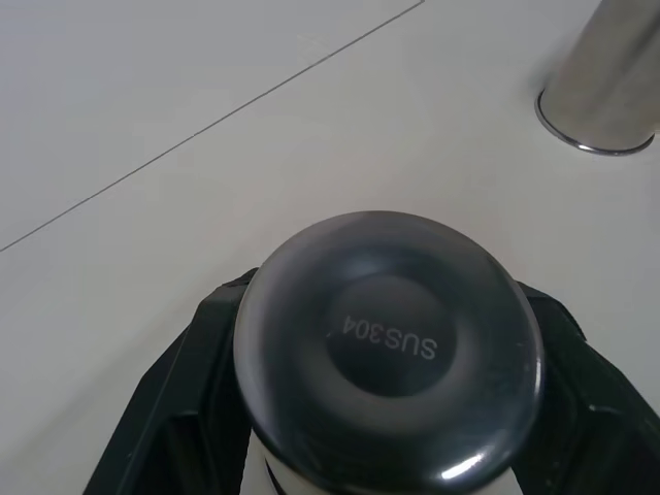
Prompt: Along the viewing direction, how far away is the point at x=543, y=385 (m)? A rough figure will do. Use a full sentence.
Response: The depth of the point at x=543, y=385 is 0.06m.

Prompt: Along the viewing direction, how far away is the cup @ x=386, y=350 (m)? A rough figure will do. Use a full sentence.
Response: The depth of the cup @ x=386, y=350 is 0.06m.

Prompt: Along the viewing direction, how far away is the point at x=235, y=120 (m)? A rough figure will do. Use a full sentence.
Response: The depth of the point at x=235, y=120 is 0.22m.

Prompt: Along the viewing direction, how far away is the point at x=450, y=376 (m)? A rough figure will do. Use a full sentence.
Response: The depth of the point at x=450, y=376 is 0.06m.

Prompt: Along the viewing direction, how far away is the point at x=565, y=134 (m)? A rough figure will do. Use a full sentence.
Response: The depth of the point at x=565, y=134 is 0.21m.

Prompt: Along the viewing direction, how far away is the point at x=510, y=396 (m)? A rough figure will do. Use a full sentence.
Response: The depth of the point at x=510, y=396 is 0.06m.

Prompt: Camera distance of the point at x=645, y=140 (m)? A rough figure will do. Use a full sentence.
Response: The distance between the lens and the point at x=645, y=140 is 0.21m.

